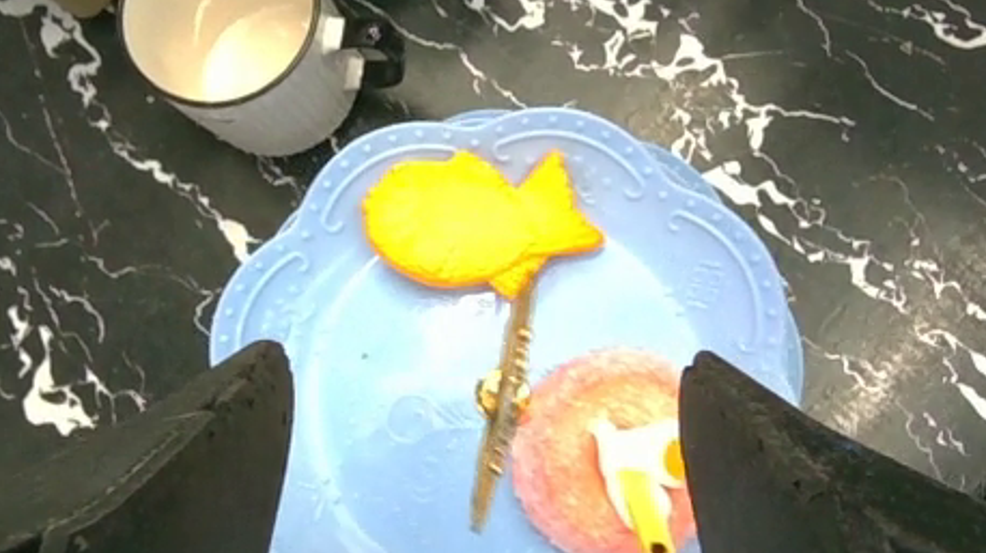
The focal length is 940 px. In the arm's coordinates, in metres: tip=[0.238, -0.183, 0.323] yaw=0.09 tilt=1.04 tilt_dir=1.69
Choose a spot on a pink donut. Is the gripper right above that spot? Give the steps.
Pink donut: pixel (584, 465)
Spot straight below the gripper: (504, 376)
Gap right in the picture ~ 0.020 m
Gap up in the picture ~ -0.022 m
Picture right, in the arm's axes = (cos(yaw), sin(yaw)) = (cos(0.09), sin(0.09)) = (0.996, 0.090)
Picture up, in the arm's axes = (-sin(yaw), cos(yaw)) = (-0.090, 0.996)
Move = gap right * picture right + gap up * picture up = 0.020 * (0.996, 0.090) + (-0.022) * (-0.090, 0.996) = (0.022, -0.020) m
Goal = tip + move = (0.238, -0.183) + (0.022, -0.020) = (0.260, -0.203) m
Distance to move = sqrt(0.022**2 + (-0.020)**2) = 0.030 m
Lined up (within 0.02 m)? 0.030 >= 0.02, so no
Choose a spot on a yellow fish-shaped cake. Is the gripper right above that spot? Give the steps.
Yellow fish-shaped cake: pixel (472, 224)
Spot straight below the gripper: (504, 376)
Gap right in the picture ~ -0.008 m
Gap up in the picture ~ 0.040 m
Picture right, in the arm's axes = (cos(yaw), sin(yaw)) = (cos(0.09), sin(0.09)) = (0.996, 0.090)
Picture up, in the arm's axes = (-sin(yaw), cos(yaw)) = (-0.090, 0.996)
Move = gap right * picture right + gap up * picture up = -0.008 * (0.996, 0.090) + 0.040 * (-0.090, 0.996) = (-0.012, 0.039) m
Goal = tip + move = (0.238, -0.183) + (-0.012, 0.039) = (0.226, -0.144) m
Distance to move = sqrt((-0.012)**2 + 0.039**2) = 0.041 m
Lined up (within 0.02 m)? 0.041 >= 0.02, so no
